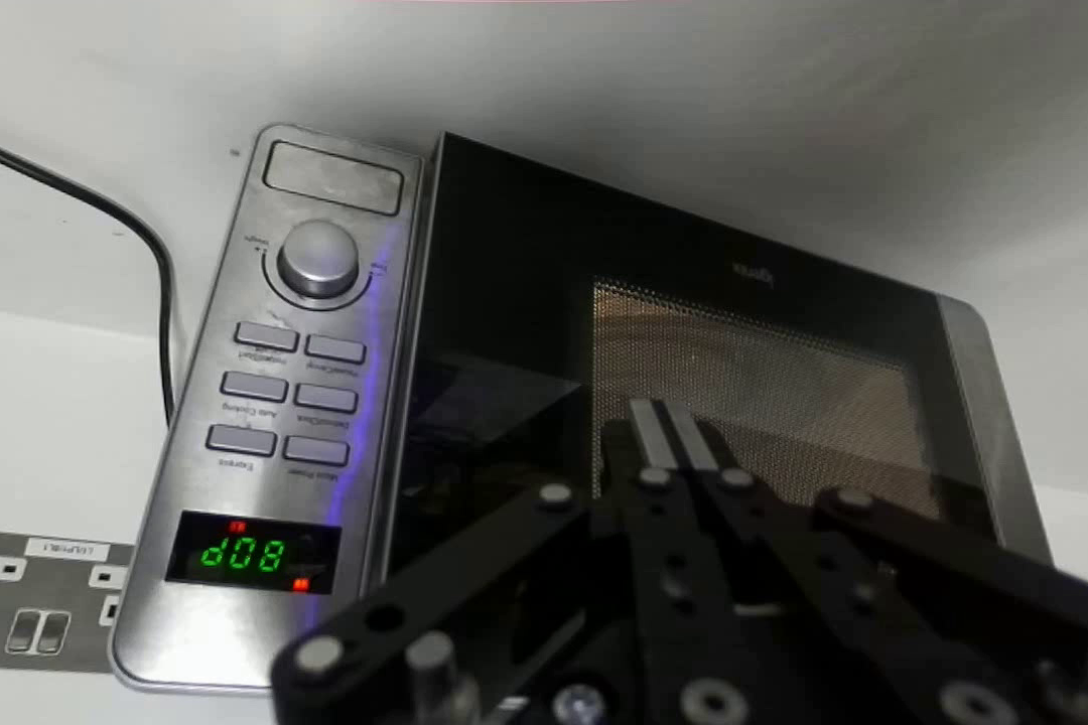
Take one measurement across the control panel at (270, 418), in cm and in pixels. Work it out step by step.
Real size: about 8.3 cm
Edge pixels: (183, 394), (399, 455)
Size in the image = sqrt((399 - 183)^2 + (455 - 394)^2) = 224 px
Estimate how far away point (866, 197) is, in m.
0.37
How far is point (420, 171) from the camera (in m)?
0.34
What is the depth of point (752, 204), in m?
0.38
